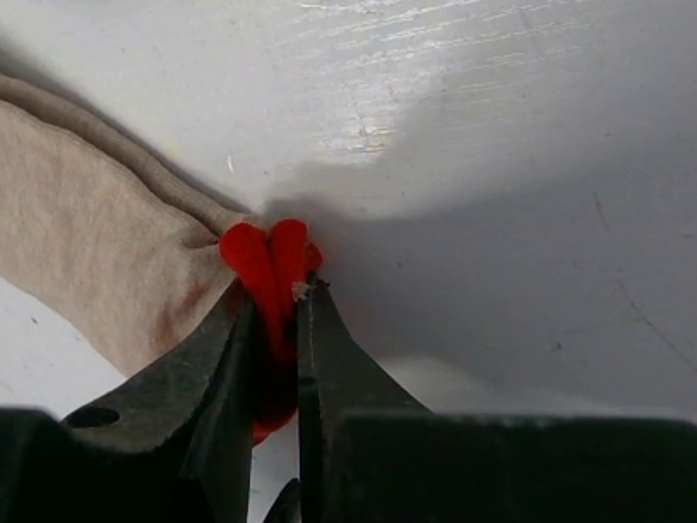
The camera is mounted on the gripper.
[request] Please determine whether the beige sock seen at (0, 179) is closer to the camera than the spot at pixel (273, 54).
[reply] No.
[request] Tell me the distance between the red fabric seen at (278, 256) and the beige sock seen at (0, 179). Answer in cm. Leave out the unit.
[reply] 10.1
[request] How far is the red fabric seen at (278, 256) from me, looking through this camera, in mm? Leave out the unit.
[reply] 135
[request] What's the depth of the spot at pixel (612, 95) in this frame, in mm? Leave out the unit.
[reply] 99
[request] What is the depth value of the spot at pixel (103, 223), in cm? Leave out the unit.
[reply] 17.0
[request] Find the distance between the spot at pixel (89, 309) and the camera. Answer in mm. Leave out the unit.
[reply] 193
